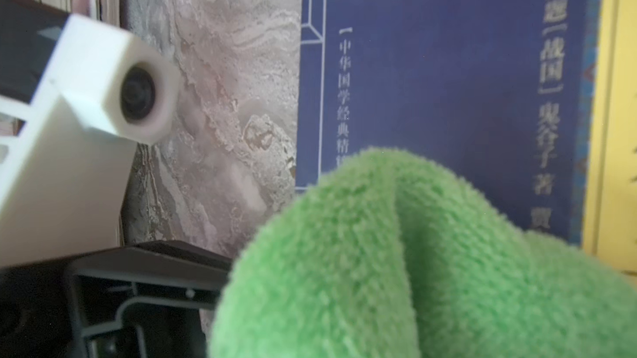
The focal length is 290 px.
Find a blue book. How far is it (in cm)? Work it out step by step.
Position in the image: (449, 57)
Opposite edges: (300, 80), (590, 104)
Apparent size = sqrt((590 - 300)^2 + (104 - 80)^2) = 291 px
Actual size: about 9.5 cm
Depth = focal length * actual size / apparent size = 290 * 9.5 / 291 = 9.5 cm
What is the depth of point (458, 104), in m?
0.088
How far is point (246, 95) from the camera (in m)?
0.137
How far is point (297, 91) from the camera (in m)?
0.120
